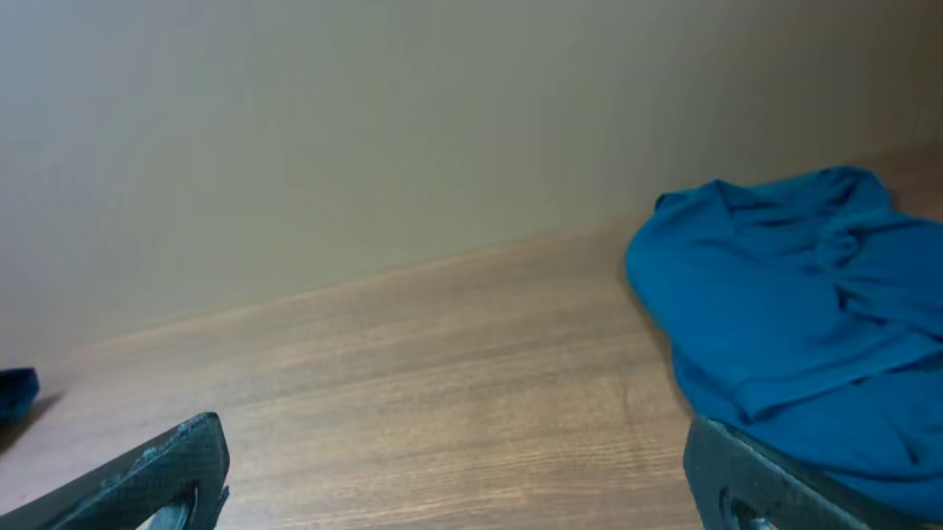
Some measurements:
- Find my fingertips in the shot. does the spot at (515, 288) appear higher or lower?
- higher
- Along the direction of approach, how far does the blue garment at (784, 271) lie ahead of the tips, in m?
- 0.274 m
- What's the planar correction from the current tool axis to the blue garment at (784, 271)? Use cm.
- 25.3 cm to the right and 9.3 cm down
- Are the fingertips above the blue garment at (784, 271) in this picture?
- no
